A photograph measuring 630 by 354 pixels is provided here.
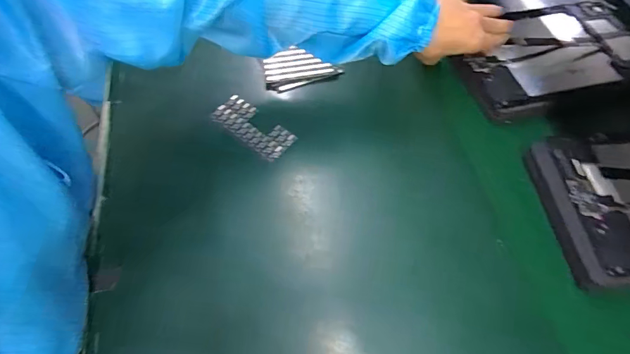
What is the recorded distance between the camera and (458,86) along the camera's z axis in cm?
46.5

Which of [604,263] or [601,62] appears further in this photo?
[601,62]

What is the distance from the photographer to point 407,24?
38.0 cm

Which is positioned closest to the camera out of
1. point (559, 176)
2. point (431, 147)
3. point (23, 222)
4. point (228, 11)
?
point (23, 222)

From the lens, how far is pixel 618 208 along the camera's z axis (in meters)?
0.374

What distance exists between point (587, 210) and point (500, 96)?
0.153 m

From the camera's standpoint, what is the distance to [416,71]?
48.0cm

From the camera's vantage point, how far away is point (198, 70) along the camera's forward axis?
0.484 meters

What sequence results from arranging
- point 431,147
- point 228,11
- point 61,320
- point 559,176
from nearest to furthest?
point 61,320
point 228,11
point 559,176
point 431,147

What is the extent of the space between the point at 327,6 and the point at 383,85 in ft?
0.475

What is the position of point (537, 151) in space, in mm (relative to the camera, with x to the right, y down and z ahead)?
(231, -27, 410)

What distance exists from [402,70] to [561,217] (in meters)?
0.236

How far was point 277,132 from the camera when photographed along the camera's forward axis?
1.460 ft

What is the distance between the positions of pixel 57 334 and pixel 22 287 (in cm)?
5.8

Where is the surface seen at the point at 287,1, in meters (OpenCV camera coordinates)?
(-0.023, -0.154, 0.346)

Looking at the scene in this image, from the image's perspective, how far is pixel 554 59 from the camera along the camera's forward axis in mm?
479

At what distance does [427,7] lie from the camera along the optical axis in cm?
38.8

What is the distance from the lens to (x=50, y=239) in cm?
27.5

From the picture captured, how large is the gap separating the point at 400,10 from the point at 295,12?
3.99 inches

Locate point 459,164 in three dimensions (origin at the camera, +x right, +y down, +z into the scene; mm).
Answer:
(162, -14, 442)

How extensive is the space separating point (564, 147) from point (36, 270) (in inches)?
18.39

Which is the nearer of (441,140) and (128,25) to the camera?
(128,25)

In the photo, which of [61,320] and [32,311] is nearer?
[32,311]
